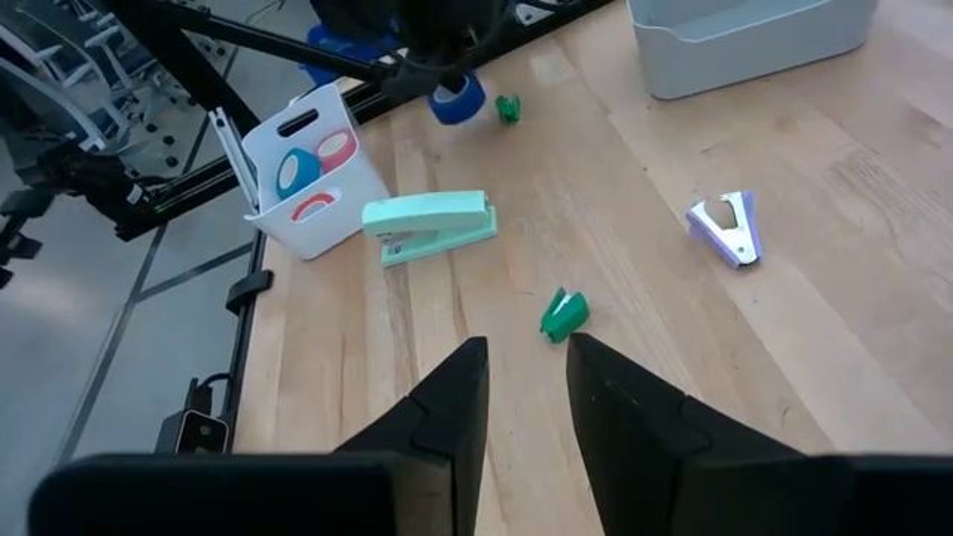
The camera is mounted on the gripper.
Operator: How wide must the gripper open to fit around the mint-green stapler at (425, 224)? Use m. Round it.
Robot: That'd be about 0.06 m.
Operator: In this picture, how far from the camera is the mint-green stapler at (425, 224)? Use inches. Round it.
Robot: It's 17 in away.
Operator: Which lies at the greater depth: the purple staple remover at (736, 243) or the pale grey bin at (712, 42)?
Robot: I'd go with the pale grey bin.
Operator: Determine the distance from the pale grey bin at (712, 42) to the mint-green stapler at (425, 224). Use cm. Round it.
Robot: ~29 cm
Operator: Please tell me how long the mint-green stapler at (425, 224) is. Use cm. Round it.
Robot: I'd guess 11 cm.
